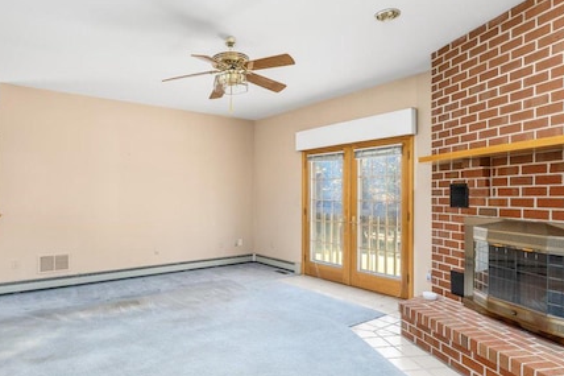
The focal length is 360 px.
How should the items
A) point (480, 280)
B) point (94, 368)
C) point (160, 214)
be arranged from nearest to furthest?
1. point (94, 368)
2. point (480, 280)
3. point (160, 214)

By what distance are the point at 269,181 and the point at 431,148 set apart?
3256 mm

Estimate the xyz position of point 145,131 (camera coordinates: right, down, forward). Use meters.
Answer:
(-2.19, -0.89, 5.64)

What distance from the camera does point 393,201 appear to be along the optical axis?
15.6ft

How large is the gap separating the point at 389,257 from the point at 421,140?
151cm

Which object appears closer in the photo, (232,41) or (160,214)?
(232,41)

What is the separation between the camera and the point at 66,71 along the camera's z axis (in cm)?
405

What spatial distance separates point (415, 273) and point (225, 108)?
3.74 meters

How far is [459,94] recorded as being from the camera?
3.52 meters

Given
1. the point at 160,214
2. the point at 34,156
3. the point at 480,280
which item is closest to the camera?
the point at 480,280

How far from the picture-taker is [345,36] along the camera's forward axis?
3381 millimetres

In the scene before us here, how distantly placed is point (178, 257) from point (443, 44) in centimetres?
471

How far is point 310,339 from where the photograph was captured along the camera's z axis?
317 centimetres

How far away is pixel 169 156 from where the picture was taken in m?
5.90

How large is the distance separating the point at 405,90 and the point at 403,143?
2.04 ft

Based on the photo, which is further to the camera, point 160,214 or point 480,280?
point 160,214

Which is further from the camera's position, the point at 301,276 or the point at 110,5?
the point at 301,276

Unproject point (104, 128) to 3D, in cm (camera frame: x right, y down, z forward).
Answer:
(-265, -88, 522)

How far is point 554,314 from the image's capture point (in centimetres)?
251

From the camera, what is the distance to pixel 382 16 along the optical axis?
119 inches

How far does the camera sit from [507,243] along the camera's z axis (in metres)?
2.89

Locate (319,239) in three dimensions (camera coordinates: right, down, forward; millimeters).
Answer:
(562, 821, 5807)

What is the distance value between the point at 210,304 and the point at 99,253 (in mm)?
2148
